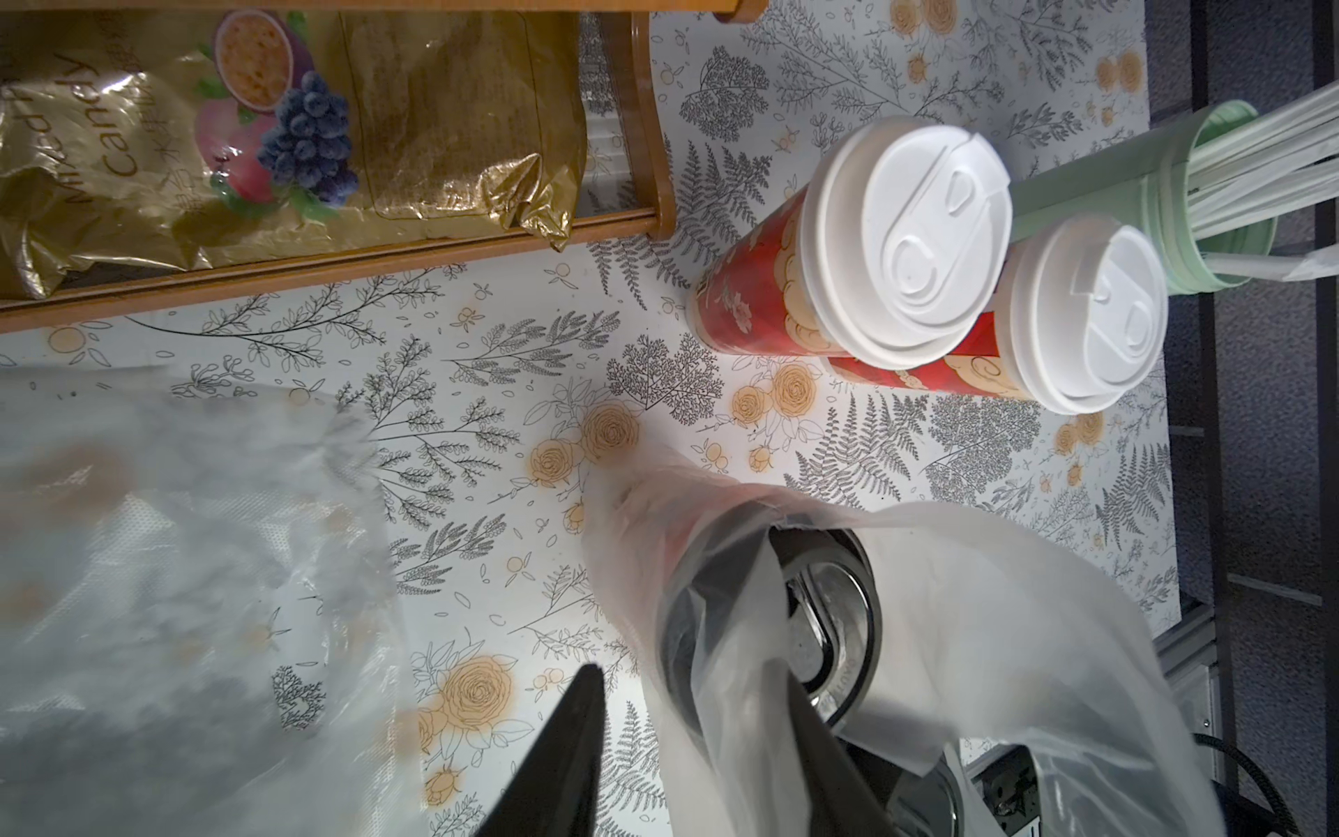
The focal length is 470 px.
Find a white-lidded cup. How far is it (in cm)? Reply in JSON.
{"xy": [862, 274], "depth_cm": 16.4}
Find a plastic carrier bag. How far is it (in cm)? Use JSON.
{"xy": [206, 699], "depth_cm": 24.8}
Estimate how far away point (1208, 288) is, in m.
0.292
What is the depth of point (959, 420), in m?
0.428
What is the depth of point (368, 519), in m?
0.270
